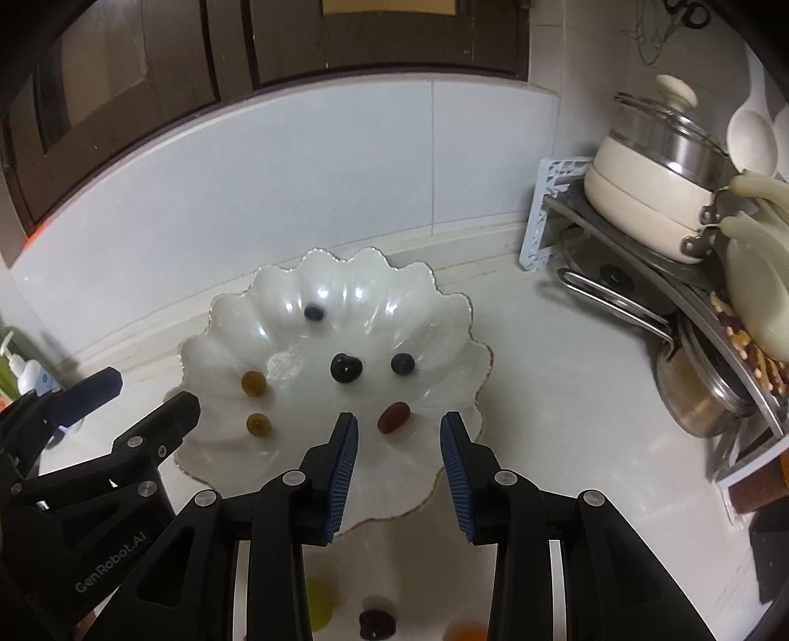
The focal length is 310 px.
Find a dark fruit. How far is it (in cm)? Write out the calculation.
Position in the image: (346, 368)
Edge pixels: (331, 364), (360, 374)
Apparent span = √((360 − 331)² + (374 − 364)²) = 31 px
True span ≈ 2.9 cm
Distance from the camera = focal length × true span ÷ apparent span = 310 × 2.9 ÷ 31 = 29.0 cm
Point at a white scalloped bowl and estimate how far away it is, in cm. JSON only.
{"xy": [382, 310], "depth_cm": 31.9}
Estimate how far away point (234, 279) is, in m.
0.319
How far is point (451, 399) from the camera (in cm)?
23.8
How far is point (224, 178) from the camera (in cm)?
23.2
